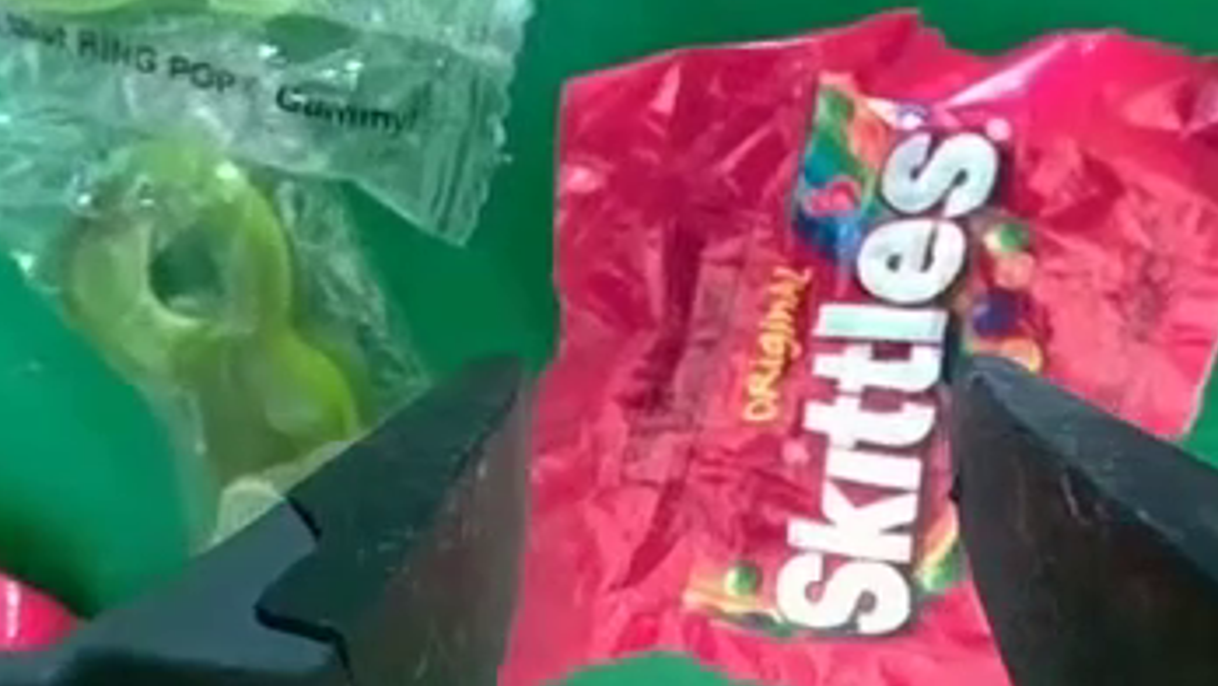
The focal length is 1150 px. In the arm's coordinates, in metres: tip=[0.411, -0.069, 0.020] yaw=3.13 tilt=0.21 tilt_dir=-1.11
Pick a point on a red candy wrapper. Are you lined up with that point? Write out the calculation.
Red candy wrapper: at (862, 208)
Where the gripper would land: (766, 392)
Error right in the image ~ 0.009 m
Error up in the image ~ 0.020 m
Image right, in the arm's axes = (cos(yaw), sin(yaw)) = (cos(3.13), sin(3.13)) = (-1.000, 0.012)
Image up, in the arm's axes = (-sin(yaw), cos(yaw)) = (-0.012, -1.000)
Move = error right * image right + error up * image up = 0.009 * (-1.000, 0.012) + 0.020 * (-0.012, -1.000) = (-0.009, -0.020) m
Target = tip + move = (0.411, -0.069) + (-0.009, -0.020) = (0.402, -0.089) m
Distance to move = sqrt((-0.009)**2 + (-0.020)**2) = 0.022 m
Lined up (within 0.02 m)? 0.022 >= 0.02, so no
